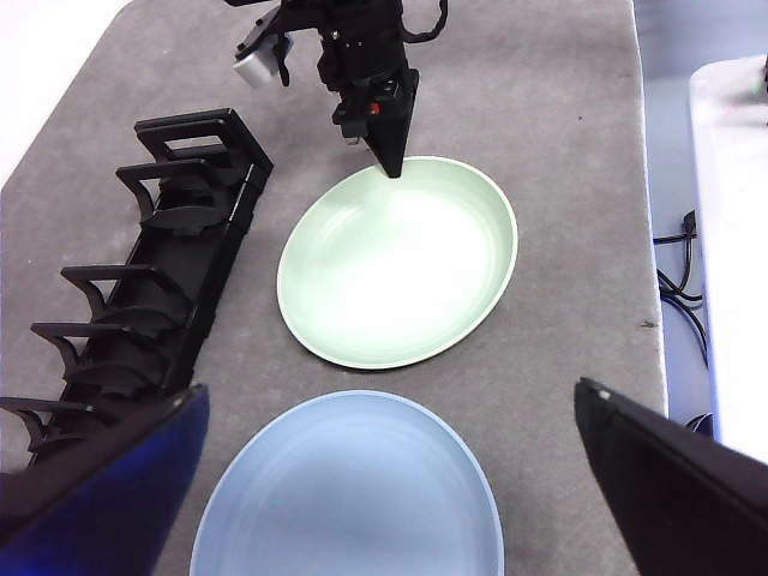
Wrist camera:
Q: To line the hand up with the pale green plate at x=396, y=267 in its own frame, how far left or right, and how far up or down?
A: 0.3 centimetres right, 6.9 centimetres down.
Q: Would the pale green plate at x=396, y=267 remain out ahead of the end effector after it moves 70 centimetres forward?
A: No.
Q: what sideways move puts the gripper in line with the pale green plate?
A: 0.3 centimetres right.
